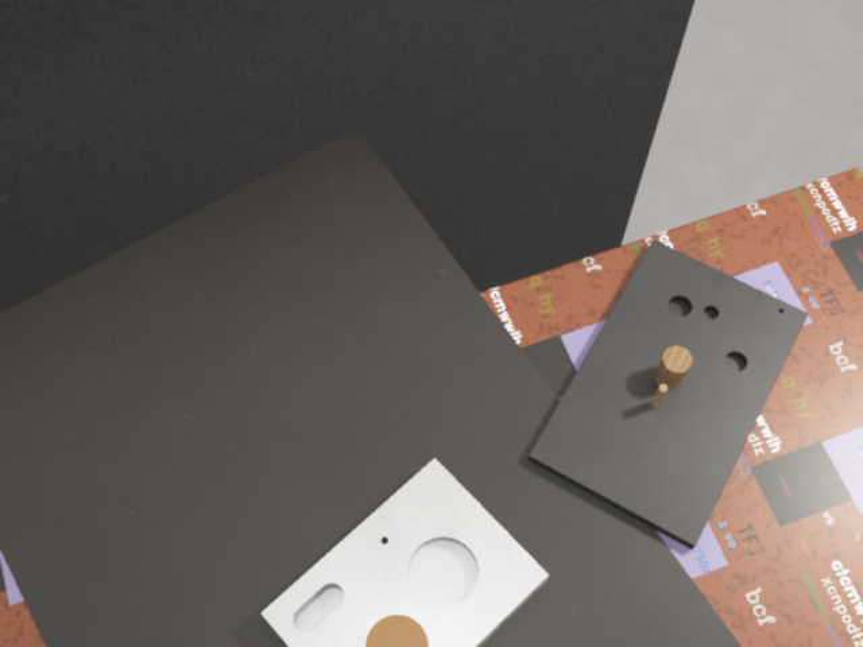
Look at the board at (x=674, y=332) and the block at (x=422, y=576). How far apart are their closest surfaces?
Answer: Approx. 0.06 m
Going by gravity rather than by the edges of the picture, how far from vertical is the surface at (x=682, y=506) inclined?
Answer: Approx. 90 degrees
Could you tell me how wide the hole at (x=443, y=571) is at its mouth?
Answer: Approx. 0.05 m
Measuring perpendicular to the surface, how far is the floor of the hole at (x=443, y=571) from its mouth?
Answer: Approx. 0.01 m
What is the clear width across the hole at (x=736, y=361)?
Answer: Approx. 0.02 m
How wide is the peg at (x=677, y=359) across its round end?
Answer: Approx. 0.02 m
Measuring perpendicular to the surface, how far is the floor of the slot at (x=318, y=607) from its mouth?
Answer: Approx. 0.02 m
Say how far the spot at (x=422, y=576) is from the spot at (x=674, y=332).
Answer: Approx. 0.28 m
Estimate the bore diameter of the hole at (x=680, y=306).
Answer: Approx. 0.02 m
